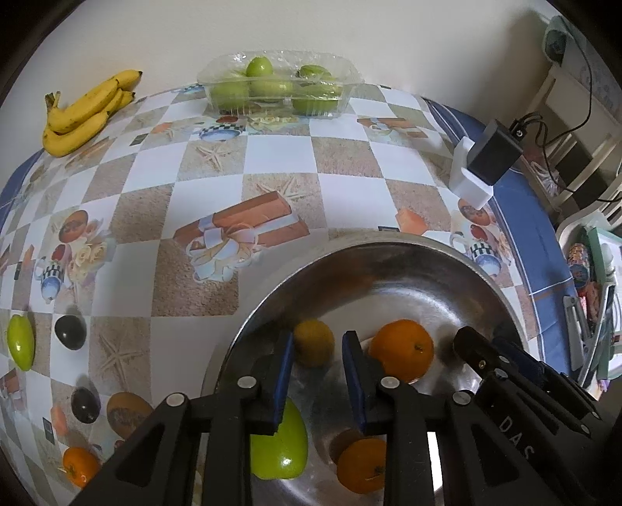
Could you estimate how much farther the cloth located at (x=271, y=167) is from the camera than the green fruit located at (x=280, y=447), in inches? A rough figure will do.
4 in.

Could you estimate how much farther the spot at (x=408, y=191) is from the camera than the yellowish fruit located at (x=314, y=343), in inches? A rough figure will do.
3 in.

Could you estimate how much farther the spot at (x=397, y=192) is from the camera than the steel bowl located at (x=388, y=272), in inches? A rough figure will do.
2 in.

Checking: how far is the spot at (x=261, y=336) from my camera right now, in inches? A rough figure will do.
5 in.

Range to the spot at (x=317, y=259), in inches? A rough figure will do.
5 in.

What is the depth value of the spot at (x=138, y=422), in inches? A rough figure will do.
4 in.

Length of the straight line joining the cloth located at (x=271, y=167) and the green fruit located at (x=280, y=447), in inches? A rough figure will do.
8 in.

